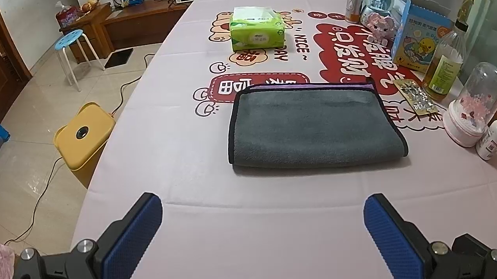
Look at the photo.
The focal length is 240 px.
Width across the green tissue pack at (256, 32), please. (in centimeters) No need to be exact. 14 centimeters
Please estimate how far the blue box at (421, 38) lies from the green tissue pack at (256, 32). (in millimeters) 417 millimeters
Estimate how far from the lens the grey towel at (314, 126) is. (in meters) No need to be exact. 0.41 meters
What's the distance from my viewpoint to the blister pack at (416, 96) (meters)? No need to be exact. 0.47 meters
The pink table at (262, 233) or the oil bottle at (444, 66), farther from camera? the oil bottle
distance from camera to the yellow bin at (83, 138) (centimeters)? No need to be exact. 81 centimeters
